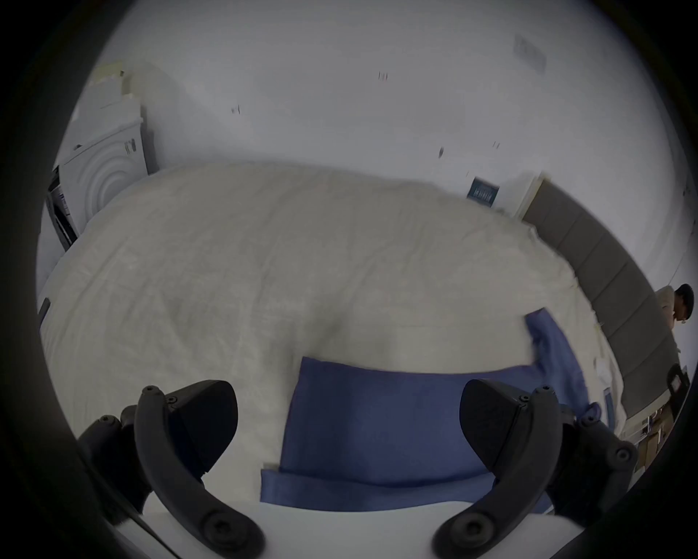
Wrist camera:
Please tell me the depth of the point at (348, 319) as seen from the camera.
294 millimetres
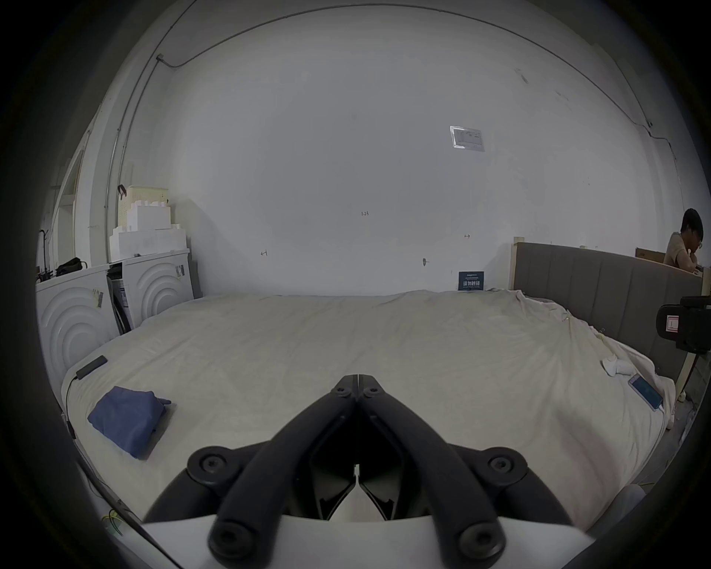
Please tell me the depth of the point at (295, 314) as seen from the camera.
868 millimetres
